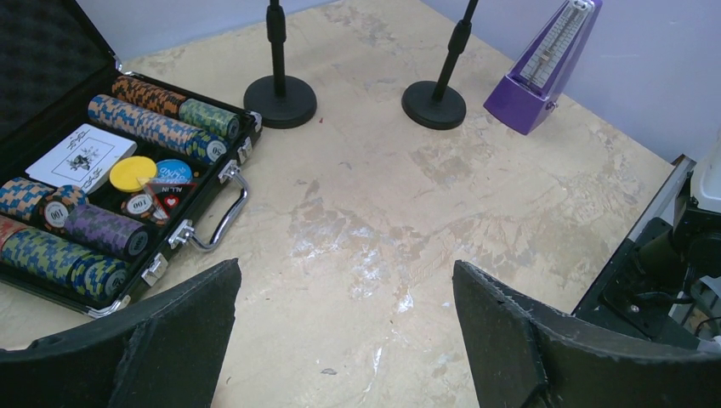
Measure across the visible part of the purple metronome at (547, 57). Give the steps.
True size ≈ 8.1 cm
Edges: (530, 44), (569, 75)
Size in pixels = √((569 − 530)² + (75 − 44)²) = 50 px
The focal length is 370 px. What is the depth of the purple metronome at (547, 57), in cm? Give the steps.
Distance from the camera = focal length × true size ÷ size in pixels = 370 × 8.1 ÷ 50 = 59.9 cm
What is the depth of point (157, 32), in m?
0.60
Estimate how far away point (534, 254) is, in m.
0.48
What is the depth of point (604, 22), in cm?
63.3
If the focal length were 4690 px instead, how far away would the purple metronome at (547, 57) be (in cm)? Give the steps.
Distance from the camera = focal length × true size ÷ size in pixels = 4690 × 8.1 ÷ 50 = 759.8 cm
